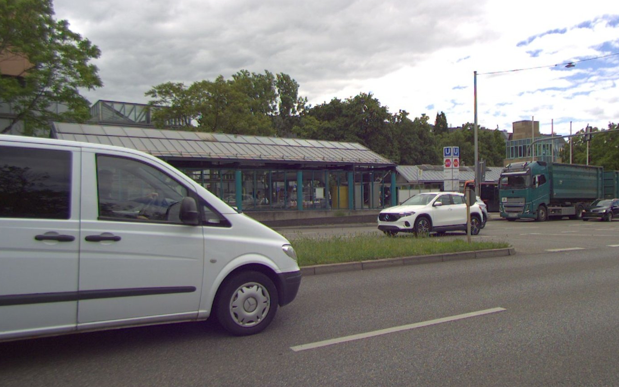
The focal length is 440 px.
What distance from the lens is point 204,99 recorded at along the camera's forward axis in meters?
32.2

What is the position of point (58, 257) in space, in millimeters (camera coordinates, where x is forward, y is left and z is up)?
(3764, 2038, -500)

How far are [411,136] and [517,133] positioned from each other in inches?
598

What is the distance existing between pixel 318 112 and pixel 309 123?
256 inches

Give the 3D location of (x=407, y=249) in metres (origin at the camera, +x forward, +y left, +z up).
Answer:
(9.23, -2.08, -1.14)

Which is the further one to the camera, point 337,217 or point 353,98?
point 353,98

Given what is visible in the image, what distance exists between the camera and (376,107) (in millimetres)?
63521

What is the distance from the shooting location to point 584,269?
798 centimetres

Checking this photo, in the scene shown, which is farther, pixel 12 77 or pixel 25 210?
pixel 12 77

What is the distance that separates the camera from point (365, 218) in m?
24.5

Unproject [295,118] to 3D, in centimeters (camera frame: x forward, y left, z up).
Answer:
(7113, 209, 1148)

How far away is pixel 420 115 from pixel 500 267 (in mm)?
69247

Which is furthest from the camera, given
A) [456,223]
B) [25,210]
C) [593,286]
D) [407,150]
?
[407,150]

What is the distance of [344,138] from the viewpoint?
6304 centimetres

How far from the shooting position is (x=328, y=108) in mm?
69440

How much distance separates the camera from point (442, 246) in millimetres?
9622

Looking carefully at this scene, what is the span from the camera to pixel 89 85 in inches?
1004

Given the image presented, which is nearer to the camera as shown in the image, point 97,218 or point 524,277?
point 97,218

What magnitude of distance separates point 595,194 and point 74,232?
37.7 metres

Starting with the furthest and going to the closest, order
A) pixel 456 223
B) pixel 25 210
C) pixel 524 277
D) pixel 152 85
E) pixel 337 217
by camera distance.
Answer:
pixel 152 85 → pixel 337 217 → pixel 456 223 → pixel 524 277 → pixel 25 210

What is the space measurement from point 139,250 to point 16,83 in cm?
2853

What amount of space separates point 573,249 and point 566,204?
74.2 ft

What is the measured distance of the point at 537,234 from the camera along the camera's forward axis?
14707mm
